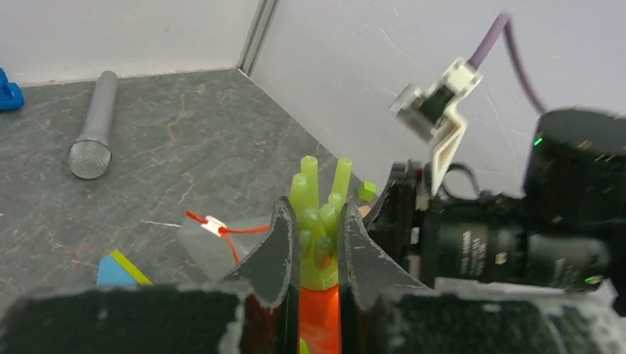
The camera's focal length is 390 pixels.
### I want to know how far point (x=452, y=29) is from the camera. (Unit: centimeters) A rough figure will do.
about 62 cm

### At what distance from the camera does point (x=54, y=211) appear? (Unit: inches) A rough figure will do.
about 18 in

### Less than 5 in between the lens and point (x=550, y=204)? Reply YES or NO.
NO

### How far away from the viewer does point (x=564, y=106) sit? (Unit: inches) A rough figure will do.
about 22 in

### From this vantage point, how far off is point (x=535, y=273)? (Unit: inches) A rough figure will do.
about 10 in

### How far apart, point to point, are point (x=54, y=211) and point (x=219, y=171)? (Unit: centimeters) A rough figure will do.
about 23 cm

